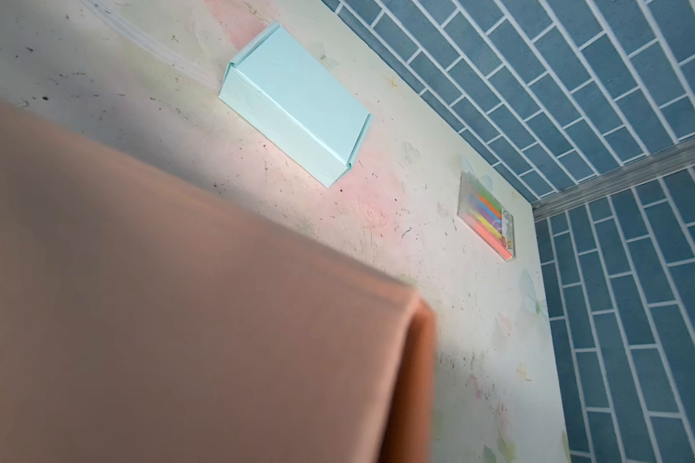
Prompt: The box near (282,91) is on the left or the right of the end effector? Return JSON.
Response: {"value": "left"}

